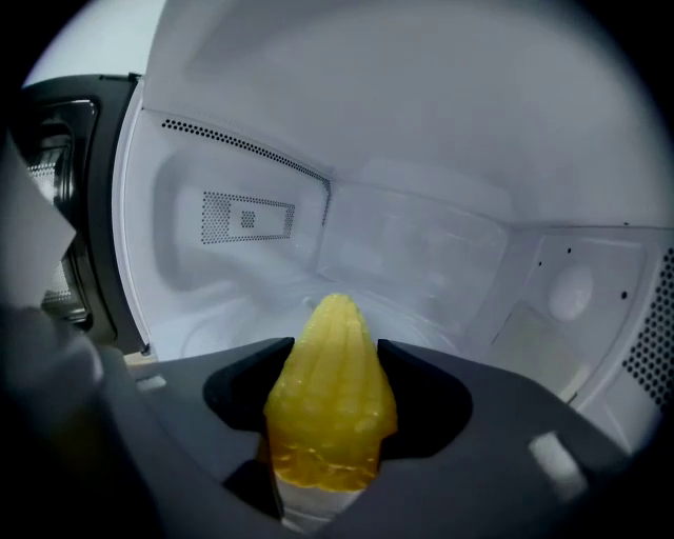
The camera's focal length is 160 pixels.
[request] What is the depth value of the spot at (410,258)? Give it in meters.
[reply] 0.232 m
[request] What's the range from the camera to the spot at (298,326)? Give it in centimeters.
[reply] 16.4 cm
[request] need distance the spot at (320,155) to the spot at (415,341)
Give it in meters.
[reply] 0.264 m
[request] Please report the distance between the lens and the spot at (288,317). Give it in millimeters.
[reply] 175 mm
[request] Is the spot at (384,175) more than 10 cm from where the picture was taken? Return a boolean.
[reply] true
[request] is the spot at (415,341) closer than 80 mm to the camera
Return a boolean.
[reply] false
